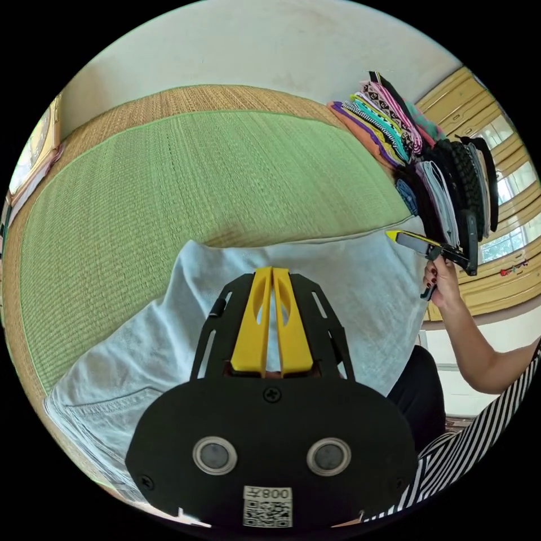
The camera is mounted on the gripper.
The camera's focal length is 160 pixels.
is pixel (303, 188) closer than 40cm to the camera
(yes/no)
yes

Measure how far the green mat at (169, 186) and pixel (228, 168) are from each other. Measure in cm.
8.1cm

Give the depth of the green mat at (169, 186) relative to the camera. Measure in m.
0.147m

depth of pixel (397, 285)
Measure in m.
0.229m

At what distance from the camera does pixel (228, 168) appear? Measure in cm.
17.9cm

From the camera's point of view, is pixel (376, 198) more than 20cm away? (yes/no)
yes

